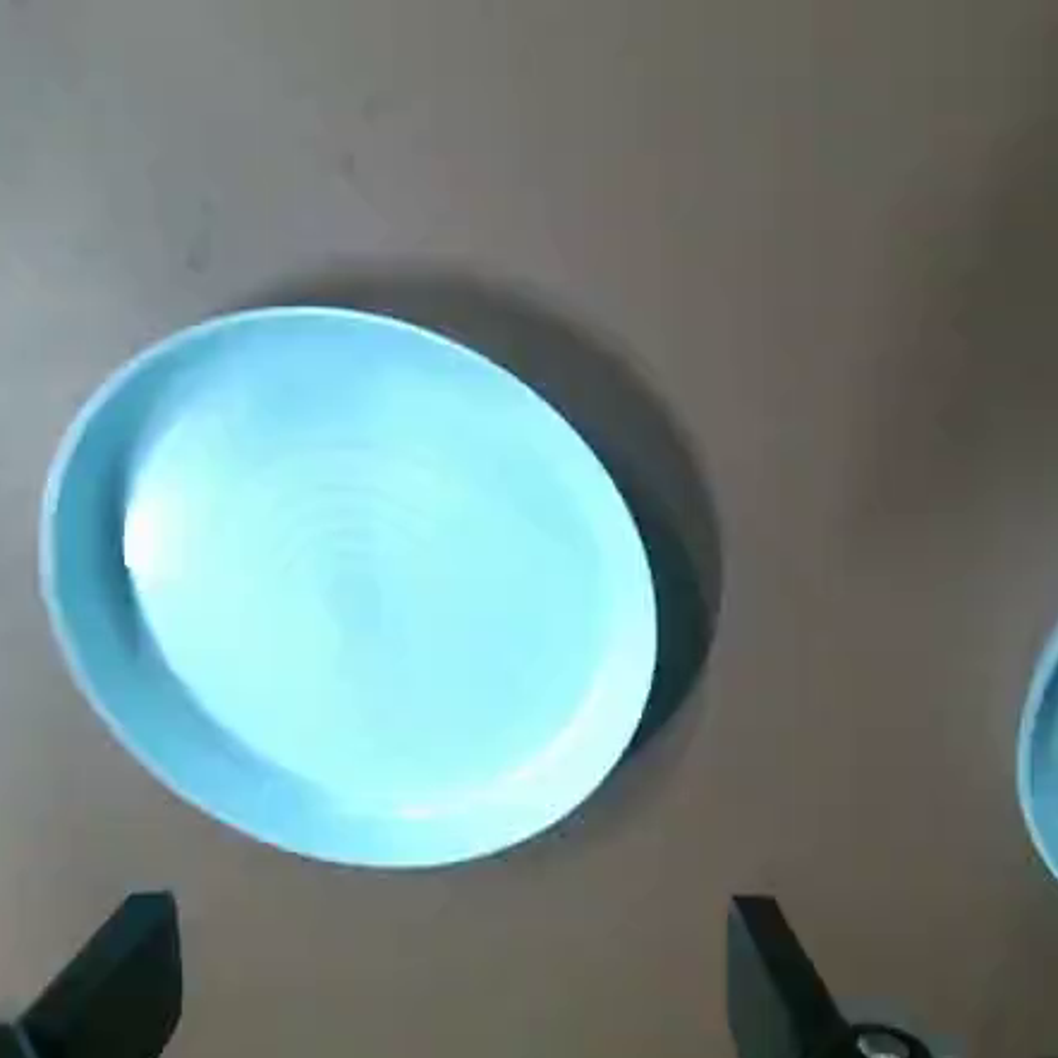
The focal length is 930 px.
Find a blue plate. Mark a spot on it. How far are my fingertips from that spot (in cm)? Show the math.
Where the fingertips would meet: pixel (459, 903), depth ≈ 15.6 cm
Blue plate: pixel (350, 597), depth ≈ 29.8 cm
Forward = object depth - fingertip depth = 29.8 - 15.6 = 14.2 cm
Right of the fingertips ≈ -4.3 cm
Down from the fingertips ≈ -4.9 cm
Total distance = sqrt(forward^2 + right^2 + down^2) = sqrt(14.2^2 + (-4.3)^2 + (-4.9)^2) = 15.6 cm
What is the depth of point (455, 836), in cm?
32.2
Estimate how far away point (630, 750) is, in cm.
31.2
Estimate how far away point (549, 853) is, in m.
0.336
